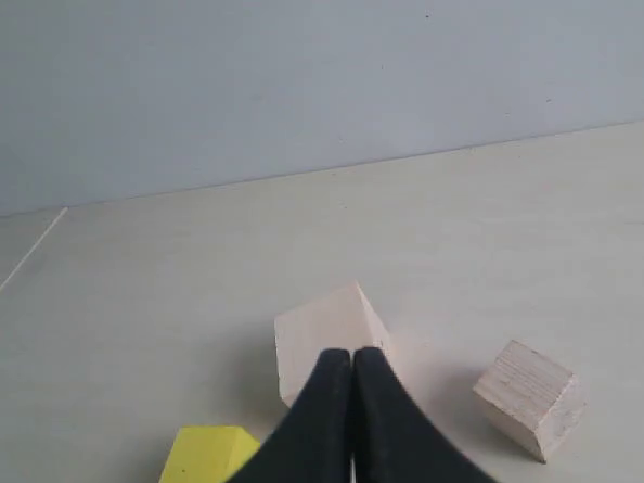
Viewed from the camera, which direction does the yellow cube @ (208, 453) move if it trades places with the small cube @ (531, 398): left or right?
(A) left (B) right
B
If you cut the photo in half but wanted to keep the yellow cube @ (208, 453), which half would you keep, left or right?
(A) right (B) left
B
